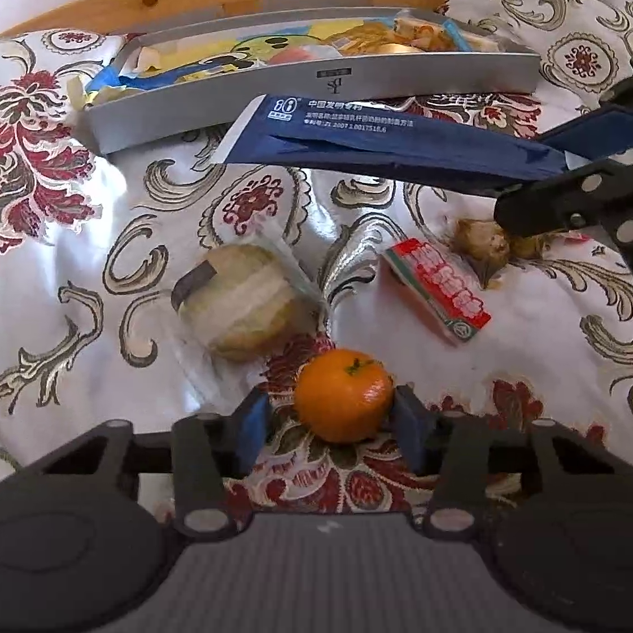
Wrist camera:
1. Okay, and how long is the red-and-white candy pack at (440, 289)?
2.3in.
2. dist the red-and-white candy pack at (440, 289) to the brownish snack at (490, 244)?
1.6in.
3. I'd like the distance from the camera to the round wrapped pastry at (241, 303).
6.5in.
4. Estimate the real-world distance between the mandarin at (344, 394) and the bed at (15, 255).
7.3in.
